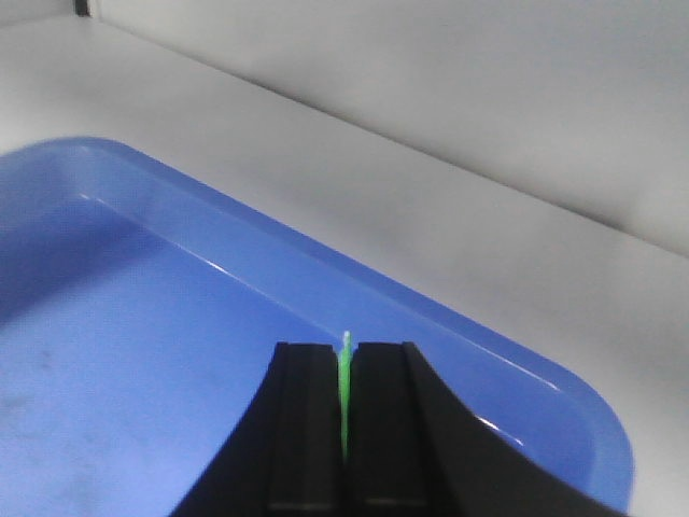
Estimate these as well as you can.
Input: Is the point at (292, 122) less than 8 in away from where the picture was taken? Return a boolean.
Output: False
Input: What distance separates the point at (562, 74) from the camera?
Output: 13.3 in.
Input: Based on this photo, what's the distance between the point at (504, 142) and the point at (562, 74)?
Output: 2.3 in.
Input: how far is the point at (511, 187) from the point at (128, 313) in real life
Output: 10.8 in.
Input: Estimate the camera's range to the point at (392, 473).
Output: 2.9 in.
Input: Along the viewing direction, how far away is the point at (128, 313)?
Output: 10.1 in.
